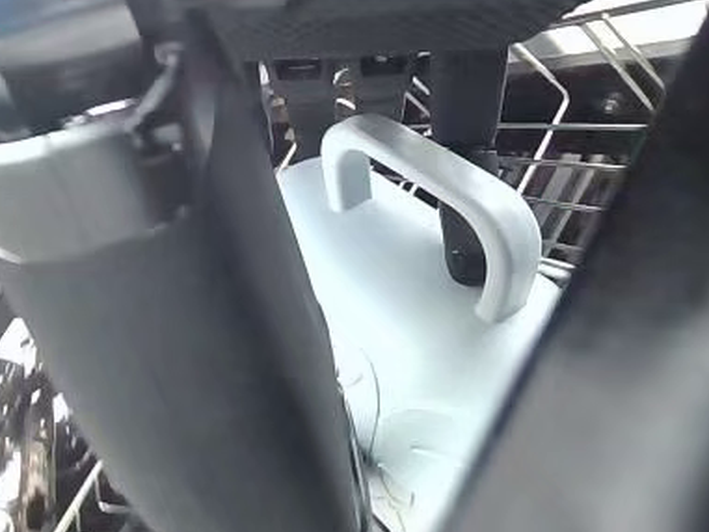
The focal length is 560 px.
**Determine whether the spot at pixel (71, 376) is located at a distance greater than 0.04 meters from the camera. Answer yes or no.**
Yes

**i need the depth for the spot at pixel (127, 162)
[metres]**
From the lens, the spot at pixel (127, 162) is about 0.054 meters away.

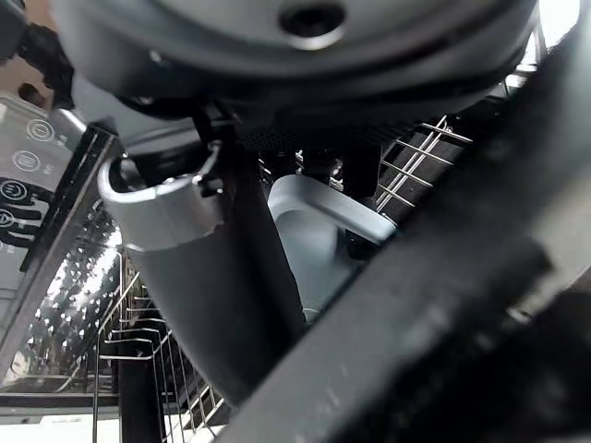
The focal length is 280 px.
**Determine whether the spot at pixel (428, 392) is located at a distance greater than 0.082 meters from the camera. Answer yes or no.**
No

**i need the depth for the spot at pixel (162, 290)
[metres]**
From the lens, the spot at pixel (162, 290) is about 0.066 meters away.

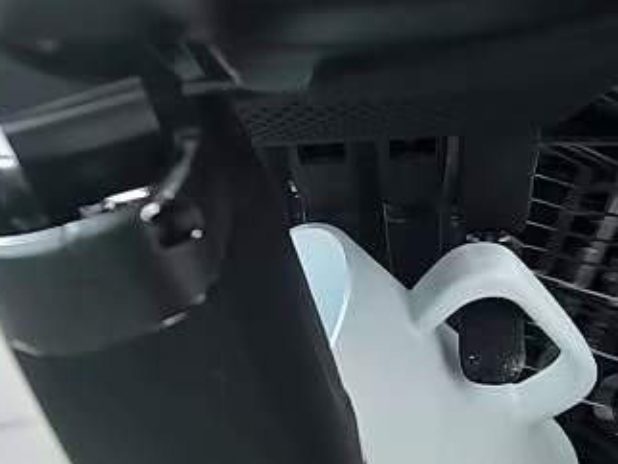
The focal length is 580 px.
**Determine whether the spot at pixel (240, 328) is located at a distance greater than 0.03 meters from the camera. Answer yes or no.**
Yes

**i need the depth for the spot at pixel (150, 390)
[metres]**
From the lens, the spot at pixel (150, 390) is about 0.060 meters away.

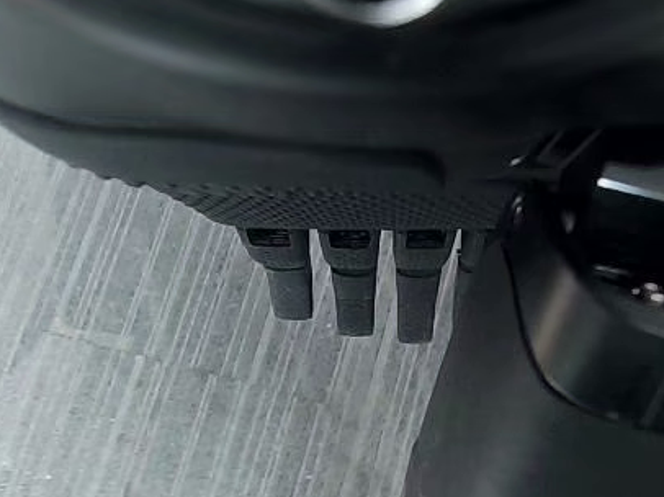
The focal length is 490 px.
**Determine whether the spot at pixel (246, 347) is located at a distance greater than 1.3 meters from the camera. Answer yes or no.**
No

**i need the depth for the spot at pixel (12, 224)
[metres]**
From the lens, the spot at pixel (12, 224) is about 0.705 meters away.

